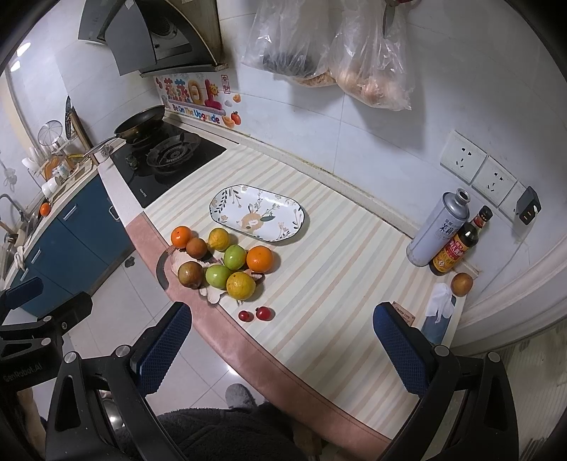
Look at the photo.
* **the spray can at <438, 230> range from camera:** 16 inches
* **the sauce bottle at <456, 246> distance from viewpoint:** 16 inches
* **distance from camera to the lone fruit at <461, 283>:** 17 inches
* **dist the lone fruit at <461, 283> to the sauce bottle at <456, 246>:** 5 inches
* **farther object (point <299, 78> | the empty oval floral plate at <257, 213>):** the empty oval floral plate at <257, 213>
* **camera-to-point <227, 226> distance:** 24 inches
* **real distance the empty oval floral plate at <257, 213> to the spray can at <438, 230>:** 19 inches
